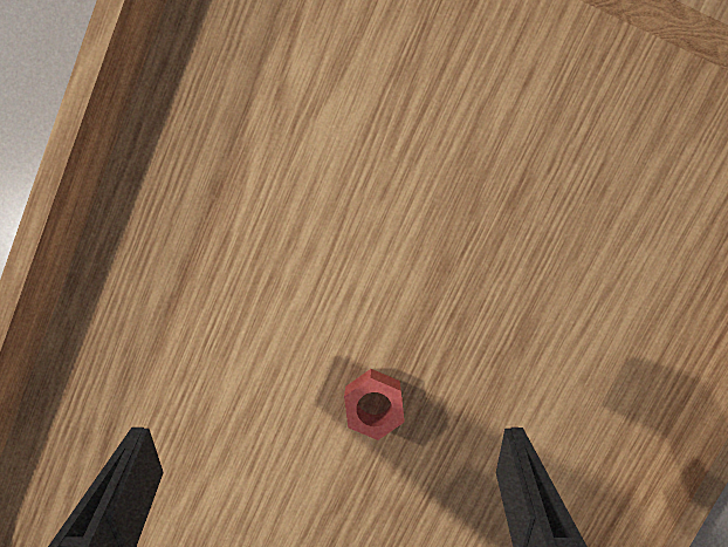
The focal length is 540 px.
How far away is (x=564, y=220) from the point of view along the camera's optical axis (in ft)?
0.598

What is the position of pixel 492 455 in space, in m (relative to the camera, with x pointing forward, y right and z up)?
(0.195, 0.046, -0.065)

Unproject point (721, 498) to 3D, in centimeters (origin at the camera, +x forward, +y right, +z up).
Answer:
(19.9, 13.1, -8.2)

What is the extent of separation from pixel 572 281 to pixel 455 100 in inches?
2.86

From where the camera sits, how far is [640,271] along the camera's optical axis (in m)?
0.184

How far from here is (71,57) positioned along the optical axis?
7.11 inches

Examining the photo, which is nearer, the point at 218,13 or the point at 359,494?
the point at 218,13

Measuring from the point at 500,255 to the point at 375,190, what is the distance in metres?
0.048

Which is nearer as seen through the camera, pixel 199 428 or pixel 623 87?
pixel 623 87

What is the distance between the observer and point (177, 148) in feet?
0.595

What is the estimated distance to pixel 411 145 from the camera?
180mm

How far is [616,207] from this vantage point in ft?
0.595

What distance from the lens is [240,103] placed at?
0.179 m

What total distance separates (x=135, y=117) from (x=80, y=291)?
0.063 metres

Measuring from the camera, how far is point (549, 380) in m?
0.191

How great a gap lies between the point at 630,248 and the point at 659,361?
1.62 inches
